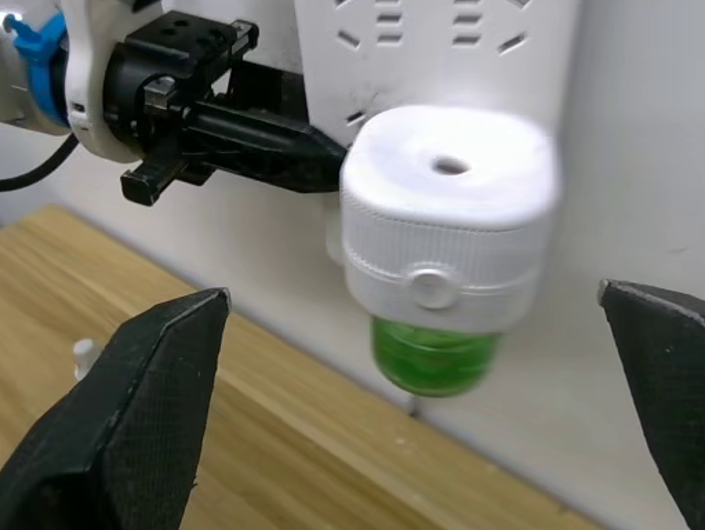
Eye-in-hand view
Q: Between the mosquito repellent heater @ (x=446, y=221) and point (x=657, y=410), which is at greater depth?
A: The mosquito repellent heater @ (x=446, y=221).
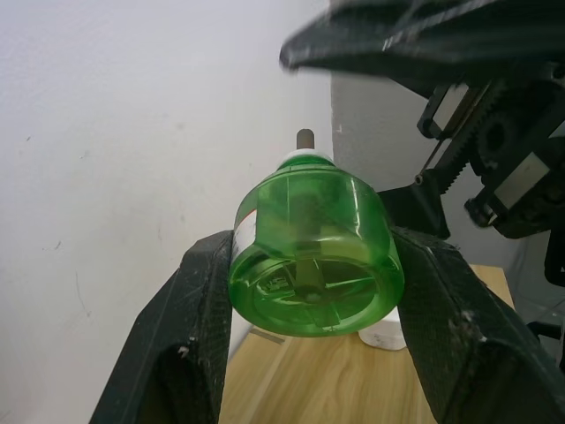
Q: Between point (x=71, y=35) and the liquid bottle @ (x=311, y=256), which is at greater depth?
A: Point (x=71, y=35).
